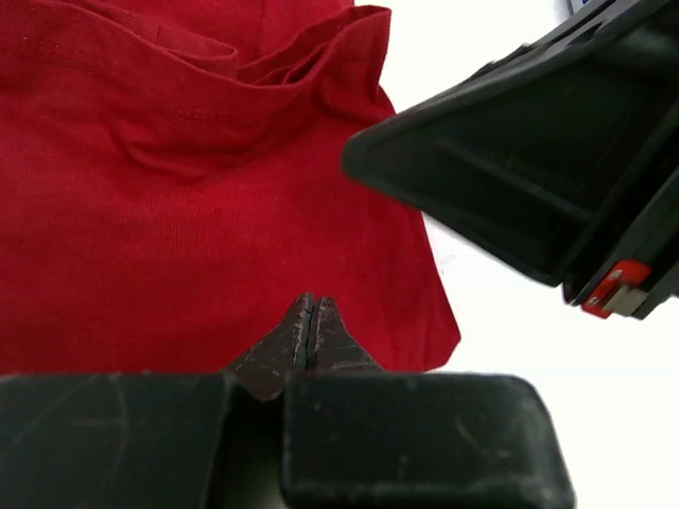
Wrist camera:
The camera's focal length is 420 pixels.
(1) Check if the surface at 516,213 is closer to camera than the surface at 418,231. Format: JSON
Solution: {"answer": true}
(2) how far apart the surface at 181,31 and the surface at 418,231
Use mm. Format: JSON
Solution: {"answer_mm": 159}
(3) How much larger is the depth of the surface at 517,313 than that of the surface at 347,216, in mm? Format: JSON
Solution: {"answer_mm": 77}
(4) Which one is less deep in the scene, the surface at 335,40 or the surface at 488,229? Format: JSON
Solution: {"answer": "surface at 488,229"}
(5) For this image, determine the depth of the surface at 181,31. Use mm. Format: JSON
Solution: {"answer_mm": 193}
